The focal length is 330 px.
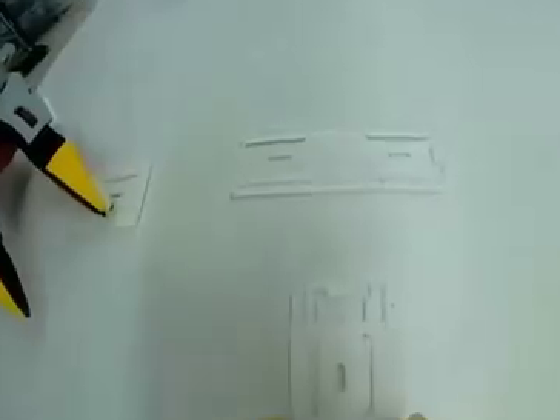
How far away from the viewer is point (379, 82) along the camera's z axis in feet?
0.577

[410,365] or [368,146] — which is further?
[368,146]

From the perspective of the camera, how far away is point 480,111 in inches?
6.15

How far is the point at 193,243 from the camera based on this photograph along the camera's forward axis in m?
0.154

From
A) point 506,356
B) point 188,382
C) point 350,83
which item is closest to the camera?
point 506,356

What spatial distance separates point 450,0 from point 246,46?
0.176 metres

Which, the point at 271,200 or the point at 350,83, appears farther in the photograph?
the point at 350,83

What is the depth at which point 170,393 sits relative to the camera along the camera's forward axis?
4.98 inches

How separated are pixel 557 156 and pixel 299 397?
0.191 m

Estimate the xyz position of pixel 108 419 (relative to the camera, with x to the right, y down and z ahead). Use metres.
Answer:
(-0.096, 0.101, 0.126)

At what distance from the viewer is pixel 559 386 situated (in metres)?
0.089

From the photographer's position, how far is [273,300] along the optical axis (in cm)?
13.5

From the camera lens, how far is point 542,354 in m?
0.098

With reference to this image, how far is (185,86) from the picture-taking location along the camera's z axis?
0.679 feet

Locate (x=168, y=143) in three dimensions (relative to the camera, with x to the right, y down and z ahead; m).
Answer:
(-0.068, -0.041, 0.186)

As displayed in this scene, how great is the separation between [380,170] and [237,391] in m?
0.121

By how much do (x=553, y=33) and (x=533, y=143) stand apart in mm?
168

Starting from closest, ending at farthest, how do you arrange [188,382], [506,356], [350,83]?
[506,356]
[188,382]
[350,83]

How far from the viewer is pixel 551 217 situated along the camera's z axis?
12.3 cm

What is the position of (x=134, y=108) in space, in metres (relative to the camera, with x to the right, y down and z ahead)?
(-0.106, -0.076, 0.211)

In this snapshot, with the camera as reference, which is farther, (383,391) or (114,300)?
(114,300)

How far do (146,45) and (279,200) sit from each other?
0.708ft

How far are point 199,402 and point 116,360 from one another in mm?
52
